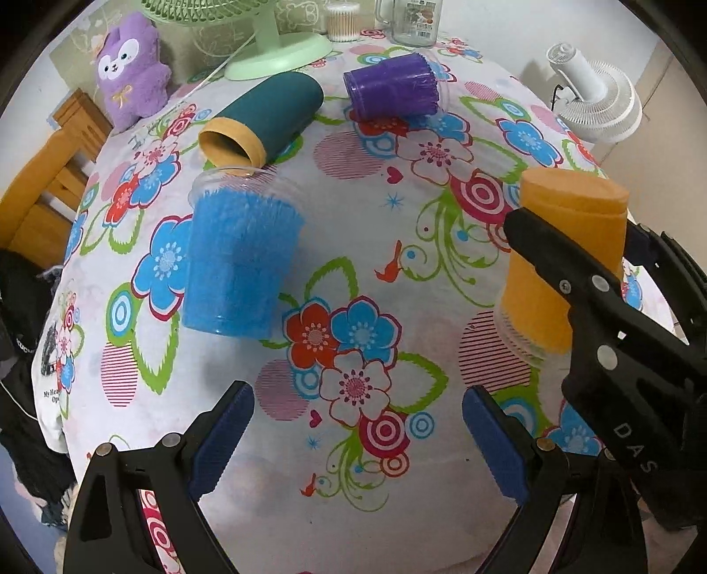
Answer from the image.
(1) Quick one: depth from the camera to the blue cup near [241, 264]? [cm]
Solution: 12.1 cm
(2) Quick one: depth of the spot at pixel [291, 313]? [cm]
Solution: 16.9 cm
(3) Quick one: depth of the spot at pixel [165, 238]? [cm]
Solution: 19.1 cm
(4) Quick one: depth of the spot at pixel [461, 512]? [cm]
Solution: 12.9 cm
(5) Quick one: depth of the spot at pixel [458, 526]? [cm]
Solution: 12.6 cm
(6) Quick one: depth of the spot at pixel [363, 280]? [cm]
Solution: 17.3 cm
